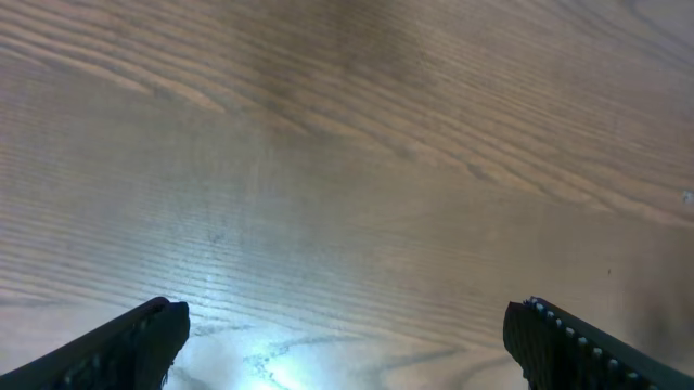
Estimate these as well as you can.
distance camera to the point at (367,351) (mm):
348
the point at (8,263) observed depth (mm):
274
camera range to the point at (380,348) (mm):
351
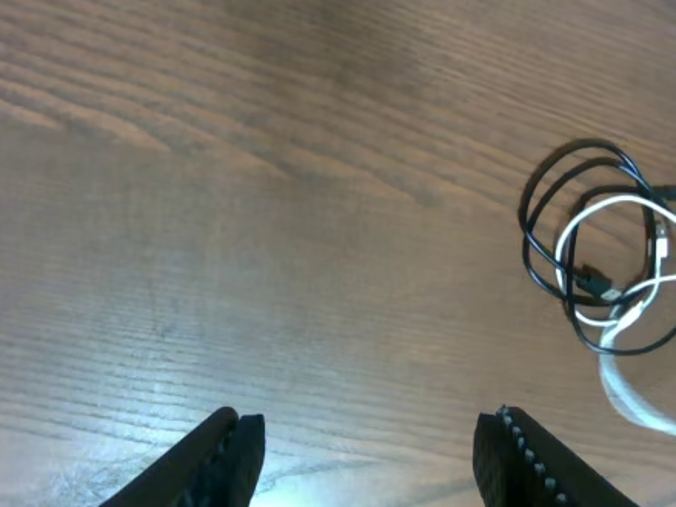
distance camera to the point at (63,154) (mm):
307
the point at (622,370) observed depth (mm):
383
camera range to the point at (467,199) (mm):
356
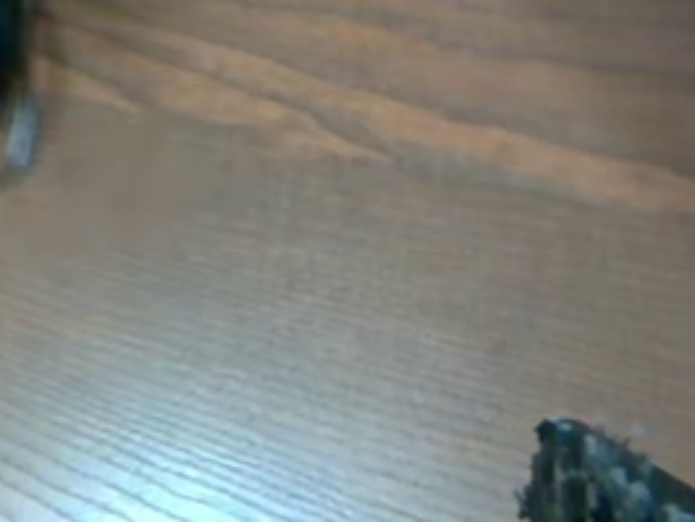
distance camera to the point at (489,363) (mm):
315
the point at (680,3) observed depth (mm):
318
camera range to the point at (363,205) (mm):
326
